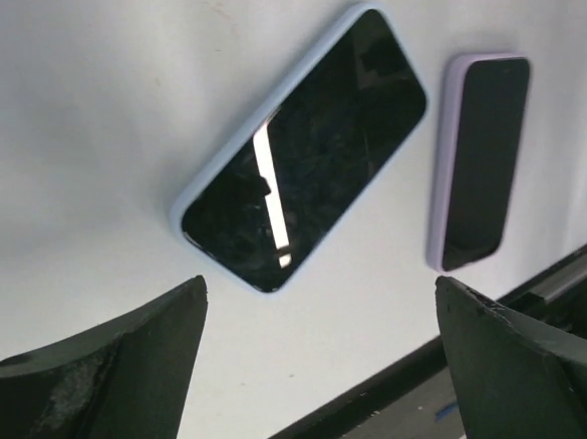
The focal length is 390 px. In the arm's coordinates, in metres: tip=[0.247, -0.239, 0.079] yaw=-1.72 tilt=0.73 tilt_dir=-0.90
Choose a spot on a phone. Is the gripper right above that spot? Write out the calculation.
Phone: pixel (271, 194)
Where the gripper would land: (258, 239)
Gap right in the image ≈ 0.009 m
Gap up in the image ≈ 0.023 m
Image right, in the arm's axes = (cos(yaw), sin(yaw)) = (cos(-1.72), sin(-1.72)) = (-0.149, -0.989)
Image up, in the arm's axes = (-sin(yaw), cos(yaw)) = (0.989, -0.149)
Move = gap right · image right + gap up · image up = 0.009 · (-0.149, -0.989) + 0.023 · (0.989, -0.149) = (0.021, -0.012) m
Target = tip + move = (0.247, -0.239) + (0.021, -0.012) = (0.268, -0.251) m
Distance to move = √(0.021² + (-0.012)²) = 0.024 m
Lined up (within 0.02 m)? 0.024 ≥ 0.02, so no
